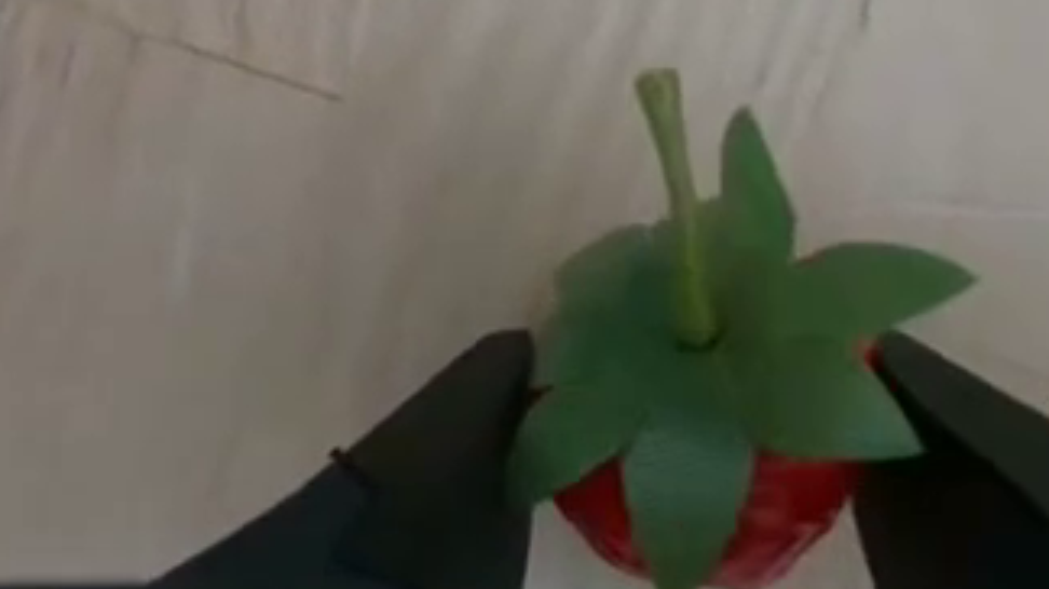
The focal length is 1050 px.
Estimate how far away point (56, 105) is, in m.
0.105
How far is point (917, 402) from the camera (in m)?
0.085
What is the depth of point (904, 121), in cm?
11.1
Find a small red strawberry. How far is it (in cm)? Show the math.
Pixel: (710, 412)
Edges: (553, 292), (917, 438)
Span in pixels = sqrt((917 - 553)**2 + (438 - 292)**2) = 392 px
Actual span ~ 3.4 cm
Distance = focal length * actual span / span in pixels = 1050 * 3.4 / 392 = 9.1 cm
